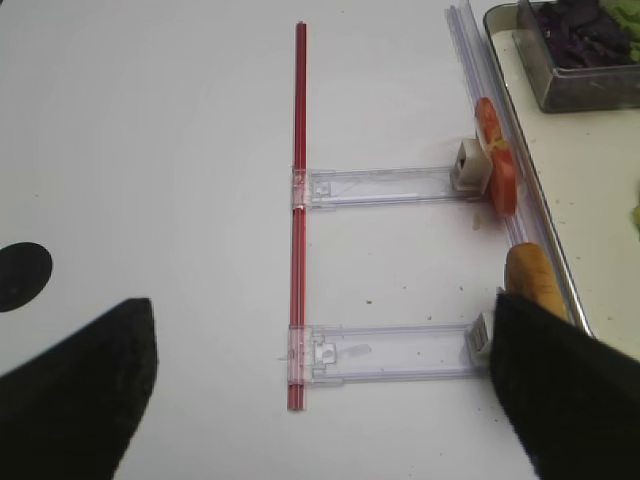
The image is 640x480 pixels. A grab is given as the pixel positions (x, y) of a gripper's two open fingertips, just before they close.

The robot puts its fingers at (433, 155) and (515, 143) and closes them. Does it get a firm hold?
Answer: Yes

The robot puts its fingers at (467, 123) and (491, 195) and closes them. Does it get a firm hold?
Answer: No

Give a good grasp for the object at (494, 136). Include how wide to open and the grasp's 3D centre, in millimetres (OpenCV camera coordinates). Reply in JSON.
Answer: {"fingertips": [[431, 163], [526, 162]], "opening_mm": 70, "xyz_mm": [119, -41, 373]}

